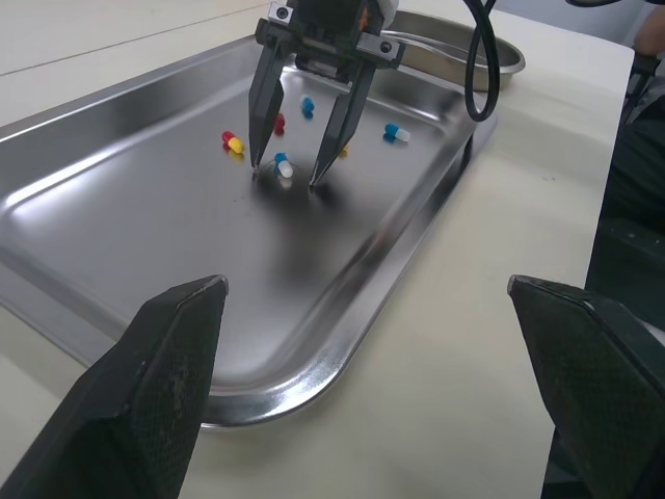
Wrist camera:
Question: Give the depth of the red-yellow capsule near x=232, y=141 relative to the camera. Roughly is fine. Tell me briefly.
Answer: The z-distance from the camera to the red-yellow capsule near x=232, y=141 is 0.25 m.

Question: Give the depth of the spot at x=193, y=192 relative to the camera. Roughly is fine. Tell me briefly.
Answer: The z-distance from the camera to the spot at x=193, y=192 is 0.23 m.

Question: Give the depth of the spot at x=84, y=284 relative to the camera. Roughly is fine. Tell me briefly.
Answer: The z-distance from the camera to the spot at x=84, y=284 is 0.17 m.

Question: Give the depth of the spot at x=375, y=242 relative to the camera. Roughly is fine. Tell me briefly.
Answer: The z-distance from the camera to the spot at x=375, y=242 is 0.22 m.

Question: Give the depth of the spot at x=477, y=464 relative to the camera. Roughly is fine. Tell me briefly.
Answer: The z-distance from the camera to the spot at x=477, y=464 is 0.15 m.

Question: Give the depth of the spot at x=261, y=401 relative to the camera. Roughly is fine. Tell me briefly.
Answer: The z-distance from the camera to the spot at x=261, y=401 is 0.12 m.

